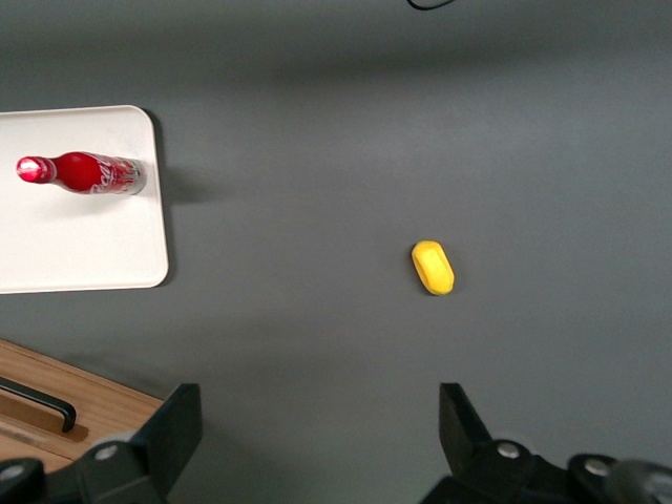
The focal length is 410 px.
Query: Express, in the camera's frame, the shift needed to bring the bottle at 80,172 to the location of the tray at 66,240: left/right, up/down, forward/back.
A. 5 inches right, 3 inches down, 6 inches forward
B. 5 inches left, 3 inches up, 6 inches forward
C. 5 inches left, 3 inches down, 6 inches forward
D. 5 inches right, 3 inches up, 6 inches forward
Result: C.
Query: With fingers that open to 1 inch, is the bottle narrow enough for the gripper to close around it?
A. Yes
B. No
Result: B.
